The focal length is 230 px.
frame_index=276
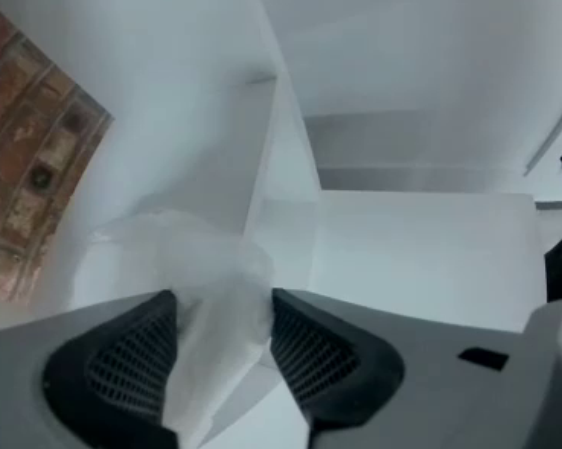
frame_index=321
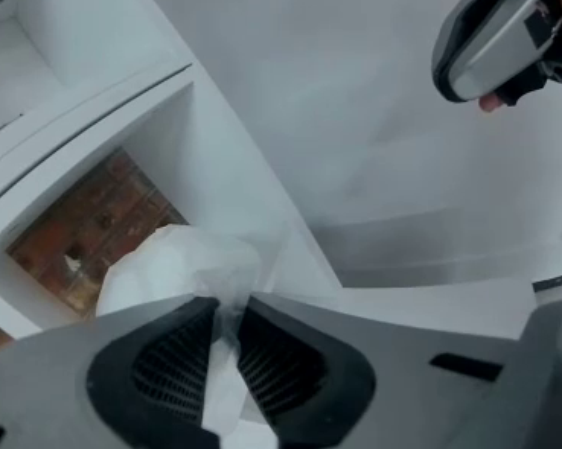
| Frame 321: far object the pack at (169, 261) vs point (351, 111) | point (351, 111) |
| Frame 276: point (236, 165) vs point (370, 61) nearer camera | point (236, 165) |
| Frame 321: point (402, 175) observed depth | 25.3 inches |
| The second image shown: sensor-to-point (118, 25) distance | 6.2 inches |
